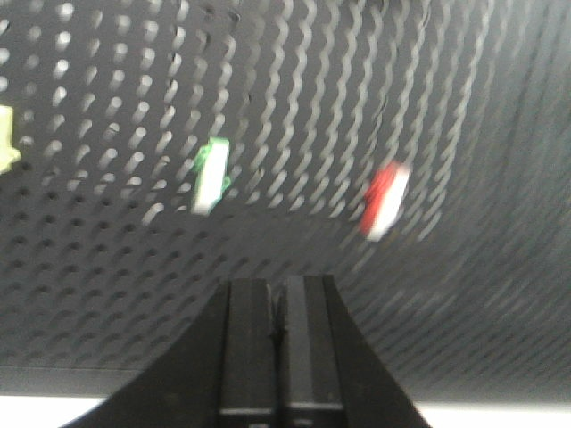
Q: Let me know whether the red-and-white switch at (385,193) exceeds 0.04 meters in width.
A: no
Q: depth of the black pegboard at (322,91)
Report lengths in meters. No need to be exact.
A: 0.31 meters
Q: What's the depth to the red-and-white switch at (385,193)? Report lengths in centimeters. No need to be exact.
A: 32 centimeters
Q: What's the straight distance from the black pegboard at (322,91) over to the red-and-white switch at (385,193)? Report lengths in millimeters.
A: 86 millimeters
